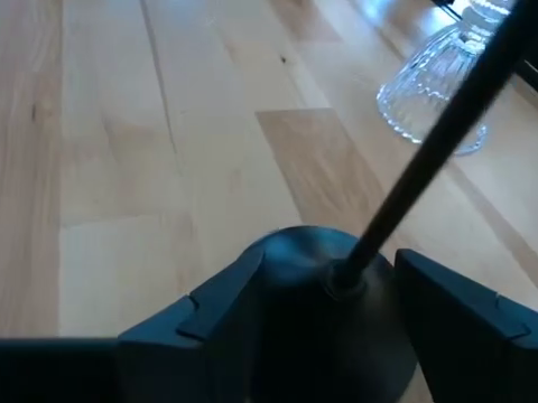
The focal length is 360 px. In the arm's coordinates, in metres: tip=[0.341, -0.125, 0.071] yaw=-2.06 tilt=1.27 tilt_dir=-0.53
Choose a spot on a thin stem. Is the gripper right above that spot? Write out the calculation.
Thin stem: at (444, 123)
Where the gripper would land: (333, 268)
Error right in the image ≈ 0.005 m
Error up in the image ≈ -0.024 m, after correcting for the viewing angle (in raw pixels, the point is above the landing spot)
Image right, in the arm's axes = (cos(yaw), sin(yaw)) = (cos(-2.06), sin(-2.06)) = (-0.470, -0.883)
Image up, in the arm's axes = (-sin(yaw), cos(yaw)) = (0.883, -0.470)
Move = error right · image right + error up · image up = 0.005 · (-0.470, -0.883) + (-0.024) · (0.883, -0.470) = (-0.024, 0.007) m
New position = tip + move = (0.341, -0.125) + (-0.024, 0.007) = (0.317, -0.118) m
Distance to move = √((-0.024)² + 0.007²) = 0.025 m
Lined up (within 0.02 m)? 0.025 ≥ 0.02, so no
